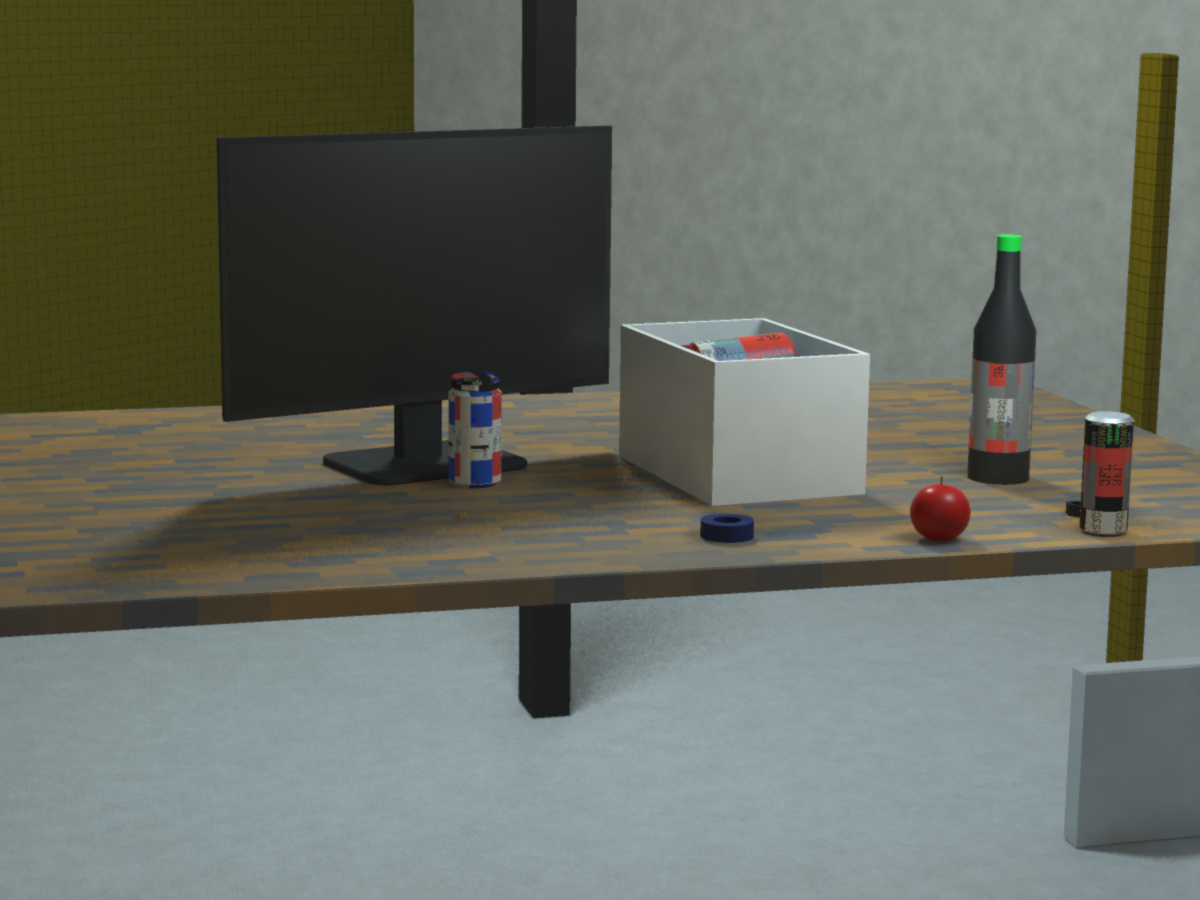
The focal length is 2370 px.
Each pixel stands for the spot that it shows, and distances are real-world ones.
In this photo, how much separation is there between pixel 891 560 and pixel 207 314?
4684 millimetres

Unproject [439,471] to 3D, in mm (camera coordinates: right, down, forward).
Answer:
(-196, 26, 2893)

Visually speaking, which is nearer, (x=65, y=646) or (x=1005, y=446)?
(x=1005, y=446)

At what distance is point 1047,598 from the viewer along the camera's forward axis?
5600 millimetres

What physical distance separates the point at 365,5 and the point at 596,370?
14.769 ft

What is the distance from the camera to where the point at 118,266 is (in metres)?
6.654

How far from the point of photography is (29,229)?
6.379 meters

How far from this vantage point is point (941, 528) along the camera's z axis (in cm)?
258.8

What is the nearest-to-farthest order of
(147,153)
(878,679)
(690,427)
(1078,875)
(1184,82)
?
(690,427) → (1078,875) → (878,679) → (1184,82) → (147,153)

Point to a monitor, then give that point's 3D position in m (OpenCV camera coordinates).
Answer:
(411, 276), at (-0.232, -0.213, 2.913)

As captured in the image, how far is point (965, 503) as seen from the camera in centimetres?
259.7

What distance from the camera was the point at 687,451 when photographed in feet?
9.290

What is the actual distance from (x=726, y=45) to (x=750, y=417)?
13.942ft

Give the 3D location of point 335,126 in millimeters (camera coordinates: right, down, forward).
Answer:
(-814, -996, 7301)

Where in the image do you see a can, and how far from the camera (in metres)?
[1106, 474], 2.625 metres

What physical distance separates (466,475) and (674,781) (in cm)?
161.3

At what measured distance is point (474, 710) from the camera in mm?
4714

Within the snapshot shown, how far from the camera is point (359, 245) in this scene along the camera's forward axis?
2867mm

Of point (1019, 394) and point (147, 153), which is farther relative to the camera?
point (147, 153)
